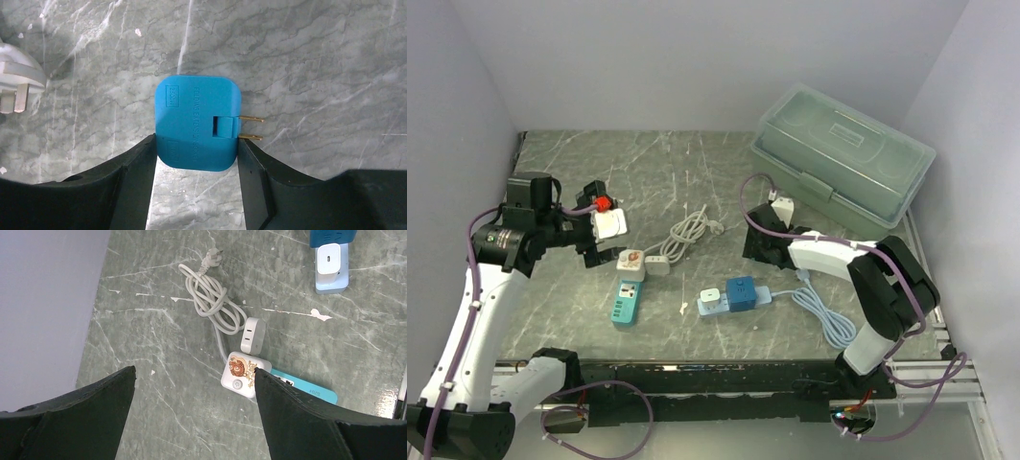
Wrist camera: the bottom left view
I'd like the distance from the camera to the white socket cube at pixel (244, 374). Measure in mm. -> 298 mm
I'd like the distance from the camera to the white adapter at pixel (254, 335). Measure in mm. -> 305 mm
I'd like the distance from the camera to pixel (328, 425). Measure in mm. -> 61 mm
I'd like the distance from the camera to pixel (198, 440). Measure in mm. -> 419 mm
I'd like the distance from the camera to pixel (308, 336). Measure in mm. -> 349 mm
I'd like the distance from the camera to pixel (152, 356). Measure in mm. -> 493 mm
